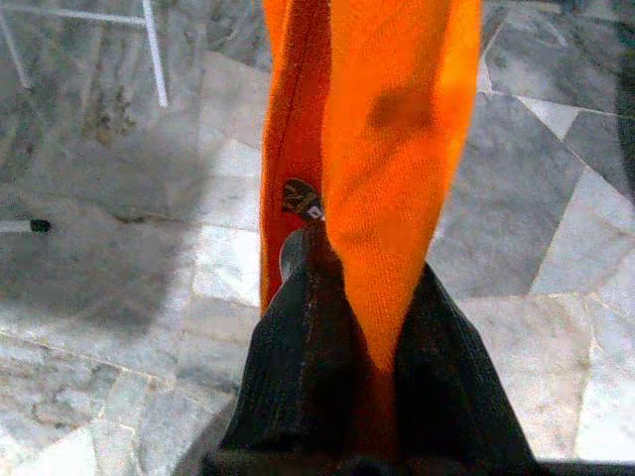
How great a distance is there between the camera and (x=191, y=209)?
0.862 m

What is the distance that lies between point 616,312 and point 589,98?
1.554 feet

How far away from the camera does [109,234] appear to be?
2.810 feet

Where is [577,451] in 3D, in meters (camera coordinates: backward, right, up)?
(-0.651, 0.422, -0.354)

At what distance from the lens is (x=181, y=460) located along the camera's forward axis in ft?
2.198

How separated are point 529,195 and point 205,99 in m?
0.763

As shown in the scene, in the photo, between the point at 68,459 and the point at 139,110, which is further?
the point at 139,110

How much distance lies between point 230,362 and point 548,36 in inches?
40.42

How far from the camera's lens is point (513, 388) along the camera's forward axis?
27.09 inches

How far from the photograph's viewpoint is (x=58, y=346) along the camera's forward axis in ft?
2.519

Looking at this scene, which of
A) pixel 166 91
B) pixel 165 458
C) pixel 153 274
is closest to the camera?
pixel 165 458

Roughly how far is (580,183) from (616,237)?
0.124m

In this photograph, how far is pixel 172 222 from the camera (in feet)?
2.803

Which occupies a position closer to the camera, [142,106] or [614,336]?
[614,336]

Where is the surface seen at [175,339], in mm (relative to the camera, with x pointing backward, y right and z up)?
(-752, -269, -199)

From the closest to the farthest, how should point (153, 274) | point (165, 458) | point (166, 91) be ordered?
point (165, 458) < point (153, 274) < point (166, 91)

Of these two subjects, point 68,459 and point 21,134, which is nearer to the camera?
point 68,459

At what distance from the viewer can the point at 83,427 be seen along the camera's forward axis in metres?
0.705

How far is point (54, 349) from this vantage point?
30.14 inches

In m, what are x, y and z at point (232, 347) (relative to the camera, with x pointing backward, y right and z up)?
(-0.738, -0.157, -0.209)

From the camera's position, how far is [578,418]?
0.668 meters

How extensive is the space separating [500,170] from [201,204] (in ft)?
2.087

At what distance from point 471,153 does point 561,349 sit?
41.8 cm
